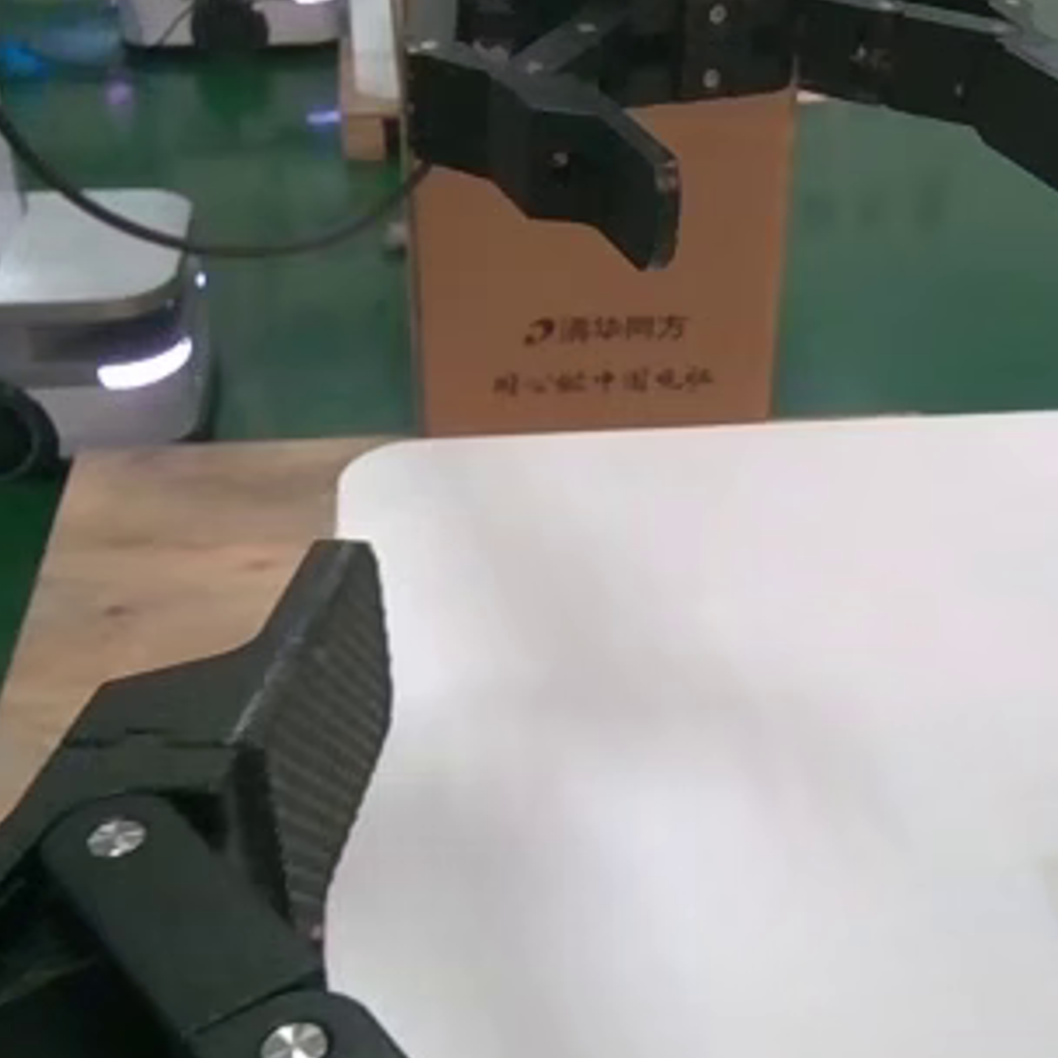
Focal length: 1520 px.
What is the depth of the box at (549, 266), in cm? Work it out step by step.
Physical span ≈ 42.8 cm
Opposite edges: (415, 273), (783, 256)
Apparent span = √((783 − 415)² + (273 − 256)²) = 368 px
Depth = focal length × physical span ÷ apparent span = 1520 × 42.8 ÷ 368 = 176.8 cm
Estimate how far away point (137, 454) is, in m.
2.243
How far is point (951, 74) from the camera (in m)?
0.353
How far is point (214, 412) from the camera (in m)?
2.715
